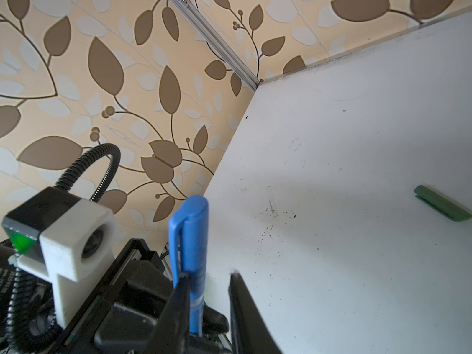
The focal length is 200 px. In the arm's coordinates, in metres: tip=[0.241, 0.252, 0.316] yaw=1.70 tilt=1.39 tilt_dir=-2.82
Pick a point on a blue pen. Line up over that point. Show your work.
Blue pen: pixel (189, 219)
Going straight down, the gripper lands at: (207, 285)
Offset right in the picture ≈ 0.022 m (as if seen from straight overhead; perspective puts the point's pixel left of the landing spot)
Offset up in the picture ≈ 0.010 m
Picture right, in the arm's axes = (cos(yaw), sin(yaw)) = (cos(1.70), sin(1.70)) = (-0.129, 0.992)
Picture up, in the arm's axes = (-sin(yaw), cos(yaw)) = (-0.992, -0.129)
Move = offset right * picture right + offset up * picture up = 0.022 * (-0.129, 0.992) + 0.010 * (-0.992, -0.129) = (-0.013, 0.021) m
Target = tip + move = (0.241, 0.252) + (-0.013, 0.021) = (0.228, 0.273) m
Length of the move = sqrt((-0.013)^2 + 0.021^2) = 0.025 m
Lined up before moving (within 0.02 m)? 0.025 >= 0.02, so no
